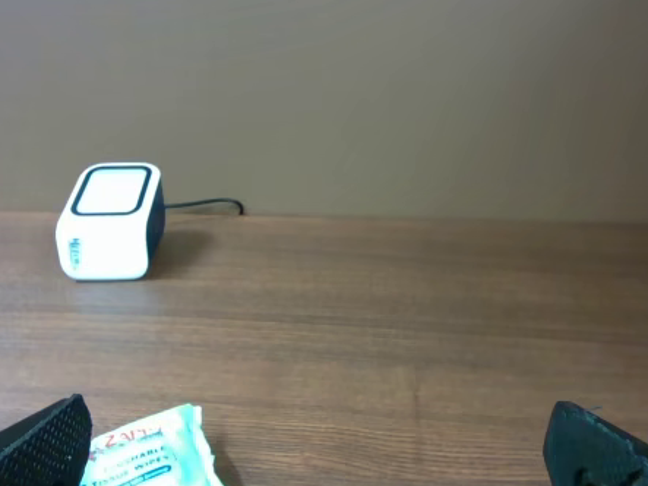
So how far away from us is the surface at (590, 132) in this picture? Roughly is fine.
57 cm
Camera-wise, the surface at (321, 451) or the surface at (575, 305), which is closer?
the surface at (321, 451)
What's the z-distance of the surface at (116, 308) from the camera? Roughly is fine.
44 cm
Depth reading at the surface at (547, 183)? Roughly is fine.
61 cm
